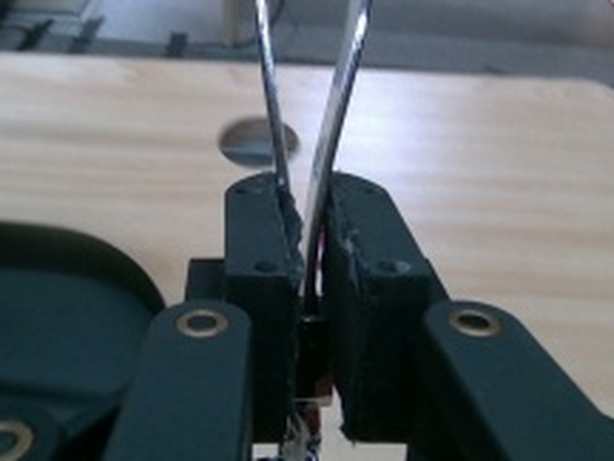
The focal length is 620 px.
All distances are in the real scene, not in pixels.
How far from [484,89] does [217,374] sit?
406 millimetres

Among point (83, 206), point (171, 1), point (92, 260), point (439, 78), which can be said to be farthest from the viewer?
point (171, 1)

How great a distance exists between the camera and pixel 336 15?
5.706 feet

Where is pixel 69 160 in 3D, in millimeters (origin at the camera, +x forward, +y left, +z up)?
(354, 141, 41)

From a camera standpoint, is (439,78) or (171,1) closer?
(439,78)

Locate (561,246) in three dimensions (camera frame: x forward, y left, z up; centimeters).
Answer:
(34.0, -13.3, -0.8)

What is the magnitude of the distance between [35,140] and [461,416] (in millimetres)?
360

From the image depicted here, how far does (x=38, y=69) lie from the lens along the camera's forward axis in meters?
0.413

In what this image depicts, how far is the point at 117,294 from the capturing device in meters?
0.289

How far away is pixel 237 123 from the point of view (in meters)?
0.389

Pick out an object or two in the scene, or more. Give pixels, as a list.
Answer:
- carabiner-style key clip (311, 24)

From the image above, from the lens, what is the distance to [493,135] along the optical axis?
0.398 metres

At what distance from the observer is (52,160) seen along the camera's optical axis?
1.159ft

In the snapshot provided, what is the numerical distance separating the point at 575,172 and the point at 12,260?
32.0 centimetres

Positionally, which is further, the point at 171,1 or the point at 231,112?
the point at 171,1

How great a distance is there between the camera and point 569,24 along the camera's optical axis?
6.073 ft

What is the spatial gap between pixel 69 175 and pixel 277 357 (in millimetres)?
302

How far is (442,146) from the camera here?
38.7 centimetres
